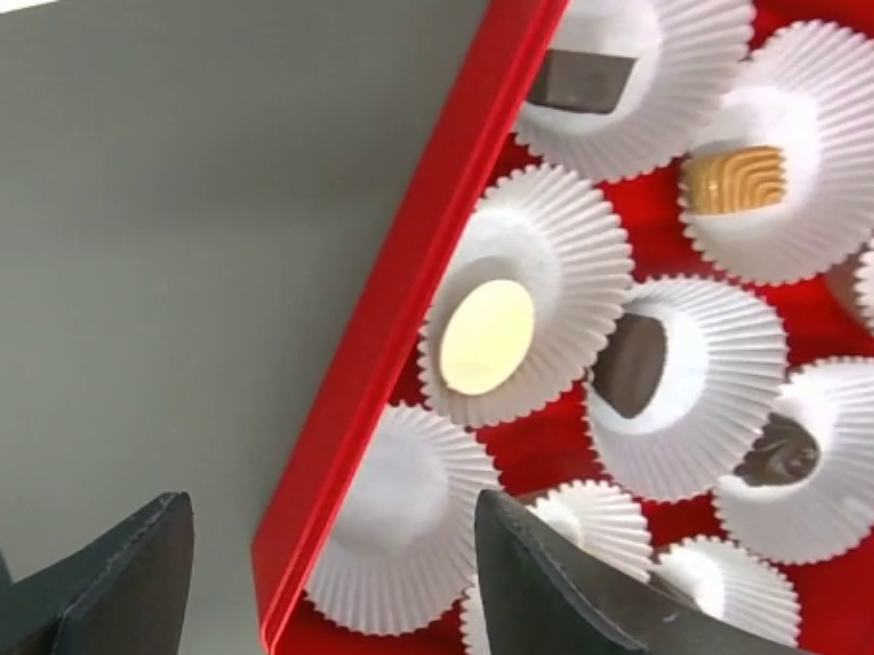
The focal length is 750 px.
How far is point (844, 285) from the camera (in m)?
0.250
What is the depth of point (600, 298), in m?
0.233
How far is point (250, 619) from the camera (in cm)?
27.7
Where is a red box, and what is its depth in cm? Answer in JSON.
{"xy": [865, 596], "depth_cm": 25.9}
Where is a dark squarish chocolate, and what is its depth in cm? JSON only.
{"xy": [784, 456], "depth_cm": 26.9}
